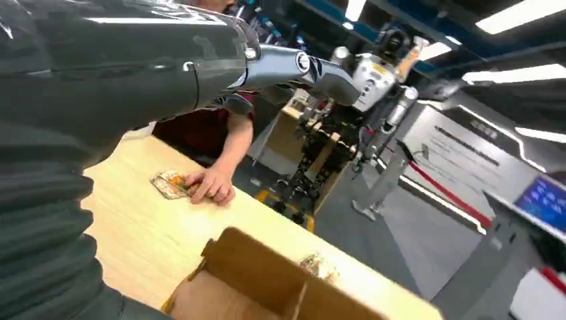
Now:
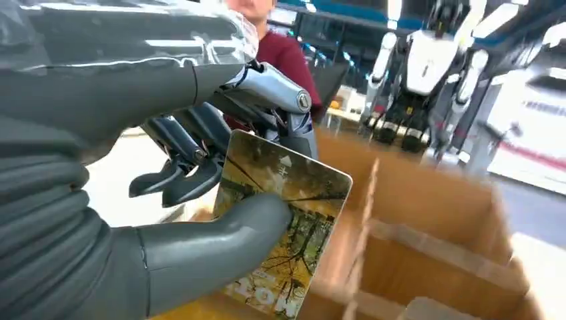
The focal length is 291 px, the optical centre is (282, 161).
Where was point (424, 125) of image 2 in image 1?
[353, 139]
